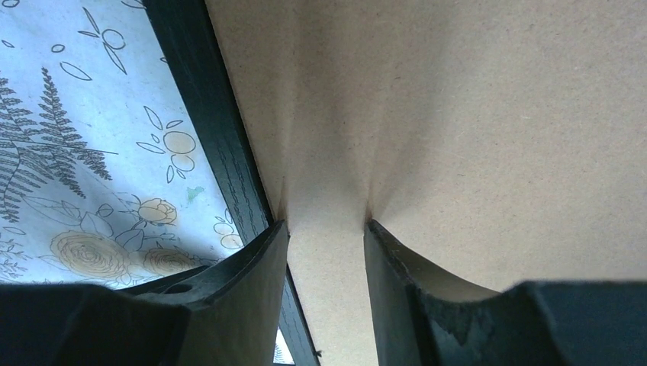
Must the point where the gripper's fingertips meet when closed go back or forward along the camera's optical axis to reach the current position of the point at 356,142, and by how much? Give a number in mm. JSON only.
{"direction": "back", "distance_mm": 26}

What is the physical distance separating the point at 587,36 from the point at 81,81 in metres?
0.17

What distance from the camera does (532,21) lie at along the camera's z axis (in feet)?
0.32

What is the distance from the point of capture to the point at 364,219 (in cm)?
14.8

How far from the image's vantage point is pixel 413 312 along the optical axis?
60 millimetres

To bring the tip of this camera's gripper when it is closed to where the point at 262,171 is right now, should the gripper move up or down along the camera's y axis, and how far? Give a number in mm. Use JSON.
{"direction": "up", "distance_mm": 25}

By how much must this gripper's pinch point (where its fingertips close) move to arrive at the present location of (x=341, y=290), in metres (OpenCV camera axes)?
(0.009, 0.039, 0.032)

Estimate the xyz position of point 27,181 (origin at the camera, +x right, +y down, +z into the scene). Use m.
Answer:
(-0.134, -0.002, 0.146)

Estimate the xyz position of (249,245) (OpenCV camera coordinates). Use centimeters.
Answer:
(-2.6, 2.0, 11.1)

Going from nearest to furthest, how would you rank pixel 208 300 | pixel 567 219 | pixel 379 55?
pixel 208 300
pixel 379 55
pixel 567 219

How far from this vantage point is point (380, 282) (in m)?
0.10

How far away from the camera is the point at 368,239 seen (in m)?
0.13

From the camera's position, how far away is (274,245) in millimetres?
112

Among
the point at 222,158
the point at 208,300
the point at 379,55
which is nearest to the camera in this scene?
the point at 208,300

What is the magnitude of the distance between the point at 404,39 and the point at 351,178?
0.06m

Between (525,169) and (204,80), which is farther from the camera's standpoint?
(525,169)

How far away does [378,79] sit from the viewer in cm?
10.8

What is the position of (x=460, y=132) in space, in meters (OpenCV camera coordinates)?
(0.049, -0.020, 0.121)

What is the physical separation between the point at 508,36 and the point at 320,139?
0.226 ft

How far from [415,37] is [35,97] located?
13.7cm

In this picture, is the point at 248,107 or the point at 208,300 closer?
the point at 208,300

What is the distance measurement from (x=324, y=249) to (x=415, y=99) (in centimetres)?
8.4

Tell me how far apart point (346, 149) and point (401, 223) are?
4.7 centimetres

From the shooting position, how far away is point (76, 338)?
30mm

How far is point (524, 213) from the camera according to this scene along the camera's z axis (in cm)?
14.7

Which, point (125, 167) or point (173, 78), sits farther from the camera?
point (125, 167)

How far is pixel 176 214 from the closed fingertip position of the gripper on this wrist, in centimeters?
7.3
